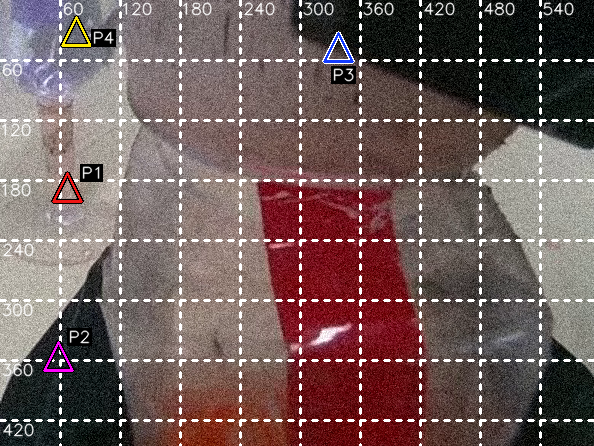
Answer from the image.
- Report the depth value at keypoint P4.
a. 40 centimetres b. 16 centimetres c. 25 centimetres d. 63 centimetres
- c
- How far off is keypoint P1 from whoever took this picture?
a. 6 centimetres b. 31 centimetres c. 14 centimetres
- b
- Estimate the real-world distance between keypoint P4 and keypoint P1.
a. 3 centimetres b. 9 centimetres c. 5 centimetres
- b
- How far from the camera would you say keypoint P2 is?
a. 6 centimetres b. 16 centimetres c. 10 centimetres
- a
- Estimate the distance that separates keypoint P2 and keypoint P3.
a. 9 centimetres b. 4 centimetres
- b
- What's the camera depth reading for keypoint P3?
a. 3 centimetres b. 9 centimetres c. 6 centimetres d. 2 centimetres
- c
